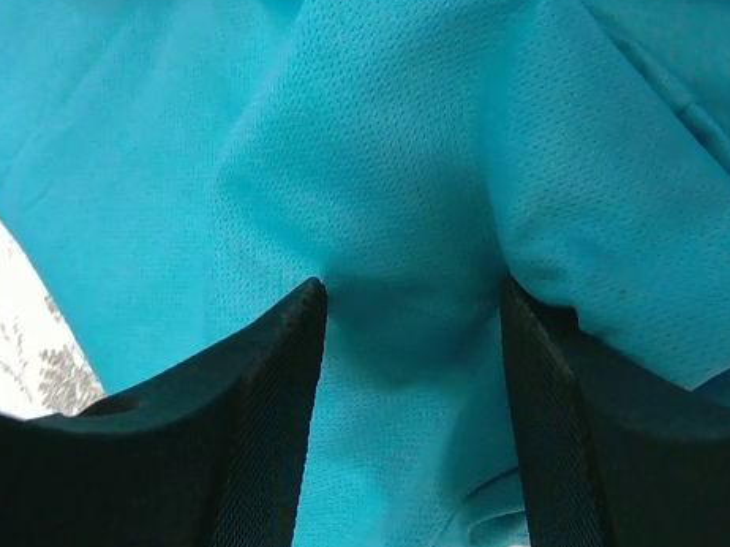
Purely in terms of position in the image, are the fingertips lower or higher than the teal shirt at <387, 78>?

lower

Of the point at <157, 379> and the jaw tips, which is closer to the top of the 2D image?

the jaw tips

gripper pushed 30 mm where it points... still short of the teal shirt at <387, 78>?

no

